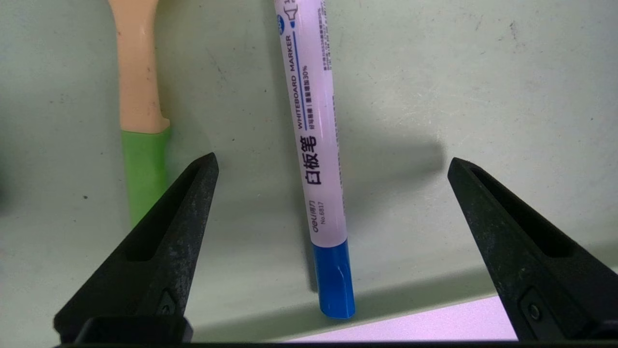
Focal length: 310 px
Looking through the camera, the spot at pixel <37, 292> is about 14.5 centimeters away.
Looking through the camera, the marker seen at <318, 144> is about 11.1 centimeters away.
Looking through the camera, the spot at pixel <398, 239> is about 14.6 centimeters away.
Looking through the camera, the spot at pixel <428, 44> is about 11.7 centimeters away.
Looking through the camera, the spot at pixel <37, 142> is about 12.1 centimeters away.
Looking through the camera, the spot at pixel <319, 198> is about 11.9 centimeters away.
